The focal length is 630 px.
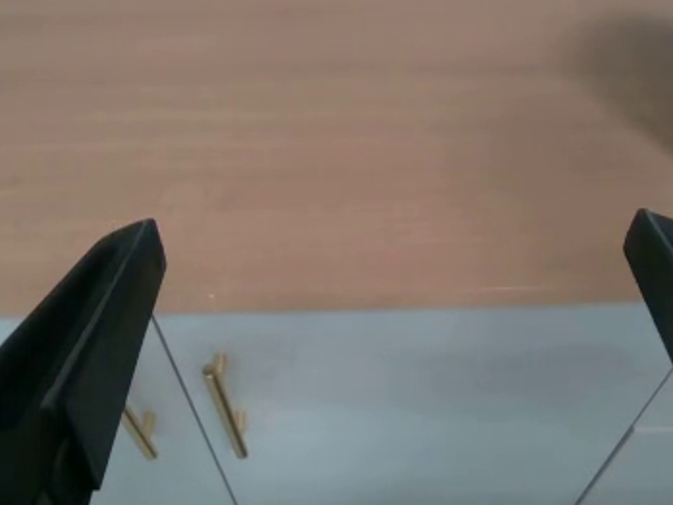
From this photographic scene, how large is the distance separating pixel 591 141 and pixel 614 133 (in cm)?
2.6

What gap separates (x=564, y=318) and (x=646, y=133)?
0.649 feet

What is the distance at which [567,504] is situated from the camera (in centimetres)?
79.2

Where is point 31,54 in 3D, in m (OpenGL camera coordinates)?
(-0.289, 0.189, -0.602)

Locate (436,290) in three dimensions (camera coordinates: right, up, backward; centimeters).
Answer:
(6.6, -2.4, -40.0)

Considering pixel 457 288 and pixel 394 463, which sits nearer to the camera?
pixel 457 288

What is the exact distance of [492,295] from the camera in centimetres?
40.0

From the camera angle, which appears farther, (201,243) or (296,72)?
(296,72)

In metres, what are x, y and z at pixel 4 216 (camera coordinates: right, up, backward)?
(-0.237, 0.026, -0.451)

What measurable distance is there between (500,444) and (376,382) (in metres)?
0.196

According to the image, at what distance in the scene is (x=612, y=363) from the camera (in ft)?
1.610

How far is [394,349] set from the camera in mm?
466

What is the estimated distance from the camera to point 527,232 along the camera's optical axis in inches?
17.04

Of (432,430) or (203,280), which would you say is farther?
(432,430)

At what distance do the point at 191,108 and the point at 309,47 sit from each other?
0.140 metres

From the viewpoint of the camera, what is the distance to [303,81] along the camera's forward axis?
1.851 feet

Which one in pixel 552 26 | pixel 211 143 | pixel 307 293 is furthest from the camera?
pixel 552 26

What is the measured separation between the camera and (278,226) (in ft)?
1.441

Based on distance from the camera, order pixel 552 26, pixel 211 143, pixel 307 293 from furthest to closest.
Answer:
pixel 552 26, pixel 211 143, pixel 307 293

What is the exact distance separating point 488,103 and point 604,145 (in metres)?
0.103

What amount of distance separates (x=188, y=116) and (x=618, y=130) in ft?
1.182

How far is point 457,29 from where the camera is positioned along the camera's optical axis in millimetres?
626

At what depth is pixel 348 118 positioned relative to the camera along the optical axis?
52.5cm
